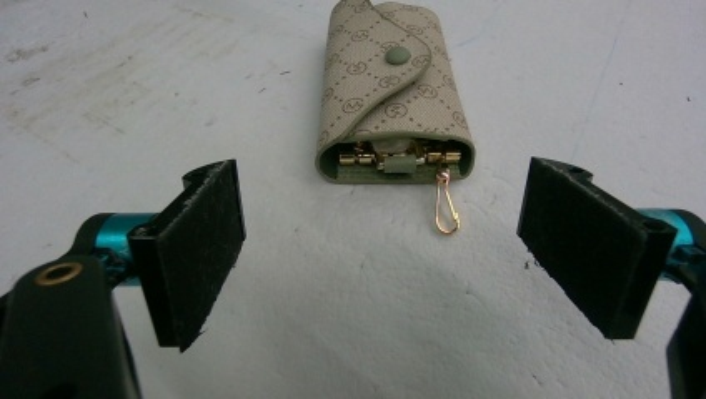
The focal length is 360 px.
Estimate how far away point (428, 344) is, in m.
0.112
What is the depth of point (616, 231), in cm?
7.2
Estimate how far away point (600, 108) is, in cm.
17.6
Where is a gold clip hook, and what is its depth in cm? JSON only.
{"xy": [442, 173], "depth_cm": 14.6}
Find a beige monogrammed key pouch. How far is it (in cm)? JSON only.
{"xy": [393, 132], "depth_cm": 13.2}
